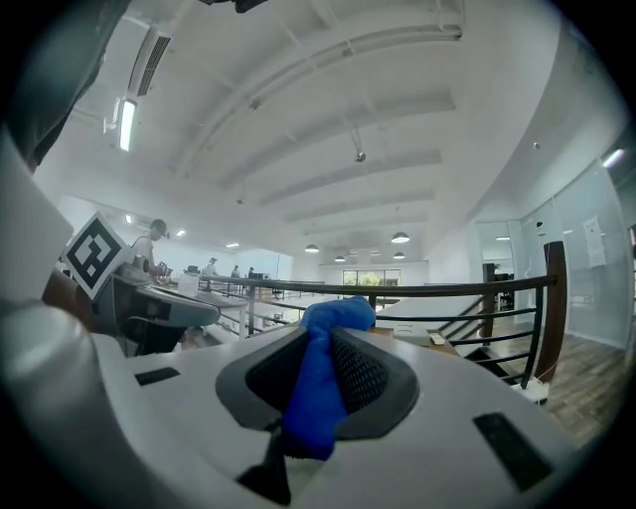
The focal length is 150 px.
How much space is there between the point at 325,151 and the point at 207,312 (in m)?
3.512

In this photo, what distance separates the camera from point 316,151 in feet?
9.379

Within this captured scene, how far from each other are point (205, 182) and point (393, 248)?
261.68 inches

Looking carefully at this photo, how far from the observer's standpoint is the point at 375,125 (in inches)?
83.06

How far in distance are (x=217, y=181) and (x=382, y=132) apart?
4.140 m

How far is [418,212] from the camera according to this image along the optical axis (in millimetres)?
4405

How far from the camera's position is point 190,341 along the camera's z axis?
1.618m

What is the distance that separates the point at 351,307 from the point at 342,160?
12.184ft

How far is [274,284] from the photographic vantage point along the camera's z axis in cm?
153.4

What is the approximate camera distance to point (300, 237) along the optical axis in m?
6.130

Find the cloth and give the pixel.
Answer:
(319,398)

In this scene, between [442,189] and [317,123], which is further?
[442,189]

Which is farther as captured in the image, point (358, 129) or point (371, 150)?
point (371, 150)

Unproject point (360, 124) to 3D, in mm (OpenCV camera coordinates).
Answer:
(694, -2163, 2025)

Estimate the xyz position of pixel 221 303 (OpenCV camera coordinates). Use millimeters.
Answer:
(-1034, 536, 1378)

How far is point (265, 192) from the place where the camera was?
4290 millimetres

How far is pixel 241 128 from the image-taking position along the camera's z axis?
6.762ft

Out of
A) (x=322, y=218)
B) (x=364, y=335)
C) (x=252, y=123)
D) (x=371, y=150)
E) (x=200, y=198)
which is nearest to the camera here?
(x=364, y=335)
